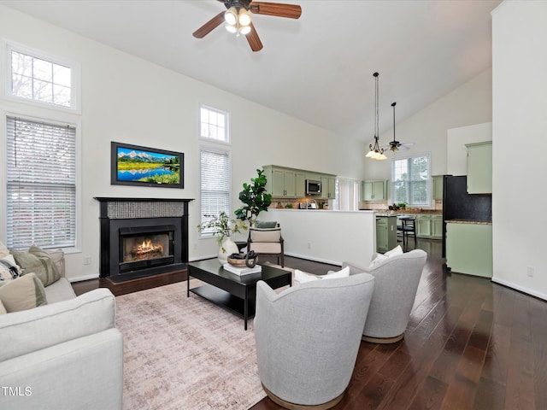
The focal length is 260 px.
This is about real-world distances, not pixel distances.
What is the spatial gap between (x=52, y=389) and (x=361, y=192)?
10.8m

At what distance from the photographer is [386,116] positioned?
29.7 feet

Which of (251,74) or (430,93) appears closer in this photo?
(251,74)

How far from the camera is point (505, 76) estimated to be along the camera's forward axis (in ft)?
13.1

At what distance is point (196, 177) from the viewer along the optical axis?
5.63m

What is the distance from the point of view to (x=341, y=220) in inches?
203

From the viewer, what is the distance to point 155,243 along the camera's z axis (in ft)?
16.8

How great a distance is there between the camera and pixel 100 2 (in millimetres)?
3707

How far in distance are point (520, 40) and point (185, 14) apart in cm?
493

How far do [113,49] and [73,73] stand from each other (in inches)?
31.7

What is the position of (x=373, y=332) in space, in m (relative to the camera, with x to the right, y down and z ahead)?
(0.88, 1.12, 2.32)

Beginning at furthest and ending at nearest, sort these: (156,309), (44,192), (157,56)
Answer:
1. (157,56)
2. (44,192)
3. (156,309)

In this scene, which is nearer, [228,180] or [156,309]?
[156,309]

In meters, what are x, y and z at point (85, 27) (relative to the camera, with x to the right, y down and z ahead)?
(-2.88, -2.72, 4.05)

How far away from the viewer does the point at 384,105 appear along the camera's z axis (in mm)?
8211

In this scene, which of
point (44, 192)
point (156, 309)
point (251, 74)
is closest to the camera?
point (156, 309)

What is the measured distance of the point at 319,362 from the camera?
4.84 ft

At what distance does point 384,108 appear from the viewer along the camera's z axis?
8.45 m

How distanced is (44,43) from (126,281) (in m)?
3.73

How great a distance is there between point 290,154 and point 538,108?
5250 mm

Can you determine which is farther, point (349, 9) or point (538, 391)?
point (349, 9)

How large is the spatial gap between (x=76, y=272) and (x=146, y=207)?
4.75 feet

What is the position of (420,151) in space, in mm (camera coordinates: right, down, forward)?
(5192, -1881, 9289)
